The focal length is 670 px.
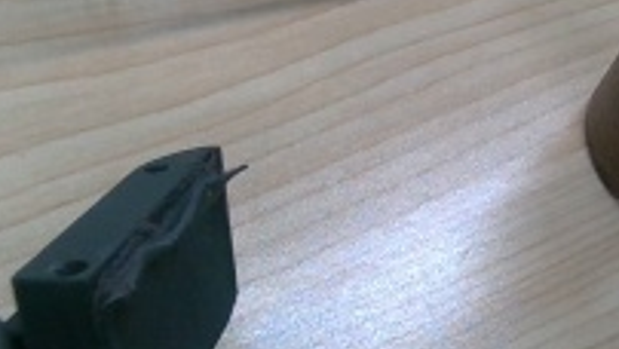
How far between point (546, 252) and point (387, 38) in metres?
0.069

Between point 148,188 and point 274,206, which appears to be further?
point 274,206

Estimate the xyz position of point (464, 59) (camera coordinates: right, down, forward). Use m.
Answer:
(0.040, -0.030, 0.169)

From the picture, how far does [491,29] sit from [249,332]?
0.345ft

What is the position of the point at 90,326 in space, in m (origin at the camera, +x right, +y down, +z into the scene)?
(-0.022, 0.015, 0.072)

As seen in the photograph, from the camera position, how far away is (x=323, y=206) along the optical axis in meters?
0.141

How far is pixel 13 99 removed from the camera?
0.149 meters

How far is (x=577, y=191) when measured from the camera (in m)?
0.148

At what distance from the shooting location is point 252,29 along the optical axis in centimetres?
16.7

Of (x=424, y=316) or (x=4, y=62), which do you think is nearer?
(x=424, y=316)

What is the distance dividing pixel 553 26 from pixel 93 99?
12.0 cm

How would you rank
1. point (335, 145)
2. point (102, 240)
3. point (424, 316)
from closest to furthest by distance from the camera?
1. point (102, 240)
2. point (424, 316)
3. point (335, 145)

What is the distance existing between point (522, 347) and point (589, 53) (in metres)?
0.092

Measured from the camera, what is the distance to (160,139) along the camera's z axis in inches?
5.78

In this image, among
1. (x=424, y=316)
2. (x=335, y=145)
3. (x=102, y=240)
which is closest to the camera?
(x=102, y=240)

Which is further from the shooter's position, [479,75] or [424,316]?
[479,75]

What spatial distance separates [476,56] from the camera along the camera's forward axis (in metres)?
0.170

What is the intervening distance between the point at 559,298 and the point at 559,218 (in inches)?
0.79

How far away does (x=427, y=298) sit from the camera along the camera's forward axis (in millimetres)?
130

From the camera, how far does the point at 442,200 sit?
0.144m

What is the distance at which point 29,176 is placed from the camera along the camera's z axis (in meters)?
0.139

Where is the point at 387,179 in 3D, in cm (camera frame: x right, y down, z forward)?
(1.8, 0.1, 14.6)

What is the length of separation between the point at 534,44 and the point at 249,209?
9.2cm
